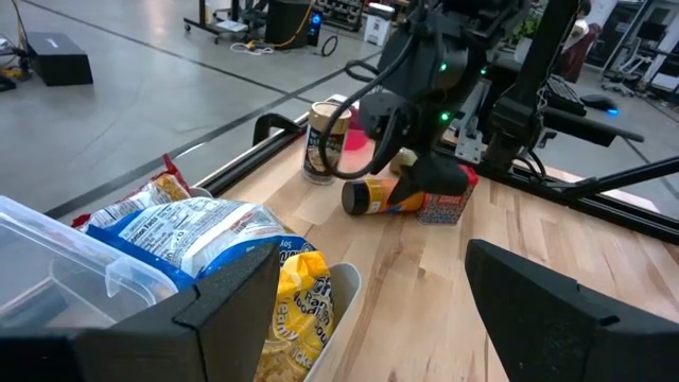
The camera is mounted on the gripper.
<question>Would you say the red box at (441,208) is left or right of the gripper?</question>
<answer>right</answer>
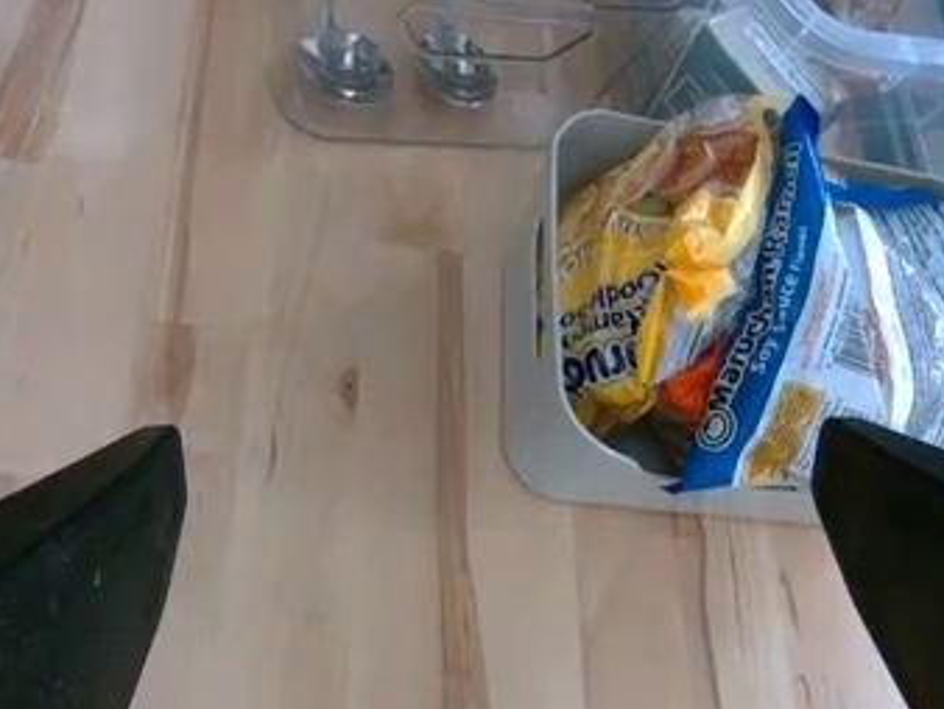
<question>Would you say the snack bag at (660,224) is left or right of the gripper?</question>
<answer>right</answer>
